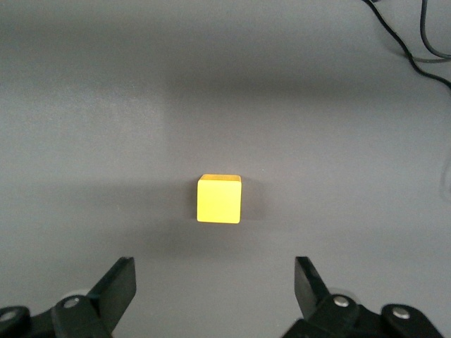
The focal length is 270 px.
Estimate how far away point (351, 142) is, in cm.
35.1
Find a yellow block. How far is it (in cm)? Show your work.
Position in the image: (218, 190)
Opposite edges: (197, 198), (240, 199)
Apparent size = sqrt((240 - 197)^2 + (199 - 198)^2) = 43 px
Physical size: about 5.0 cm
Distance from the camera = focal length * physical size / apparent size = 270 * 5.0 / 43 = 31.4 cm
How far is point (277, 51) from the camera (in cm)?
34.0
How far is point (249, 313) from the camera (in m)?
0.382
